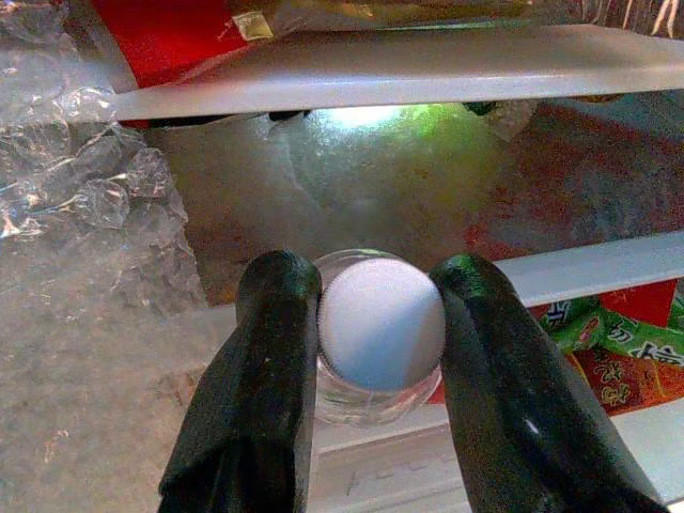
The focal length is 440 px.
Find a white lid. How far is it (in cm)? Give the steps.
Pixel: (381, 312)
Edge pixels: (382, 259), (382, 390)
Apparent span = 390 − 259 = 131 px
Real span ≈ 2.6 cm
Distance = focal length × real span ÷ apparent span = 440 × 2.6 ÷ 131 = 8.7 cm
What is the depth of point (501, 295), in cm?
7.8
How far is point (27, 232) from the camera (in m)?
0.09
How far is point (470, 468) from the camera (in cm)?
7.3
